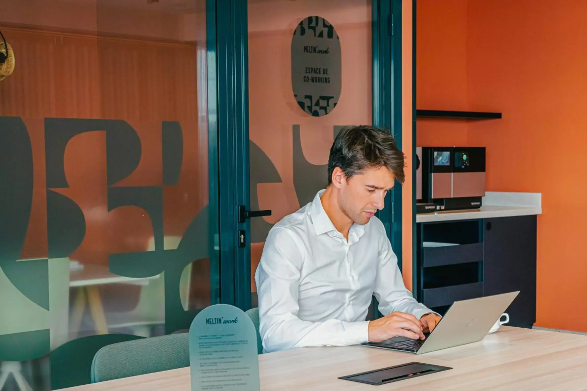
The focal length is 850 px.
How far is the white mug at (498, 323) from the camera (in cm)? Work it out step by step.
Edges: (507, 313), (490, 333)
Actual size ~ 7.4 cm
Size in pixels = sqrt((507 - 490)**2 + (333 - 313)**2) = 26 px
Distance = focal length * actual size / size in pixels = 850 * 7.4 / 26 = 241.9 cm
